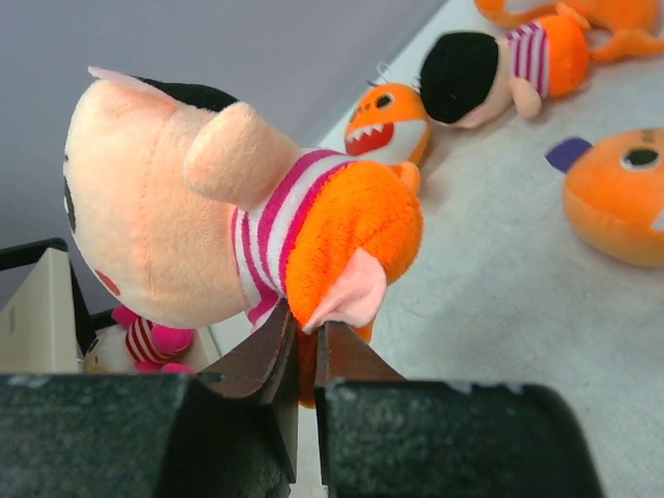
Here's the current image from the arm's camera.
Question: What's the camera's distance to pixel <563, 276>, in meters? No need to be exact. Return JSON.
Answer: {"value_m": 0.38}

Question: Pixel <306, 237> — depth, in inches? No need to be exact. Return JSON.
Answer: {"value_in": 4}

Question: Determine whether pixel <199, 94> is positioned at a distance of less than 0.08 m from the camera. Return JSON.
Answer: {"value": false}

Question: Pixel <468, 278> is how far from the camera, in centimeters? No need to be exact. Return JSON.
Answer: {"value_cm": 43}

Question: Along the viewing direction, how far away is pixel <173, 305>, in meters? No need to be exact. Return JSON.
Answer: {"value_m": 0.15}

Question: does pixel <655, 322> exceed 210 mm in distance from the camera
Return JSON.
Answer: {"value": true}

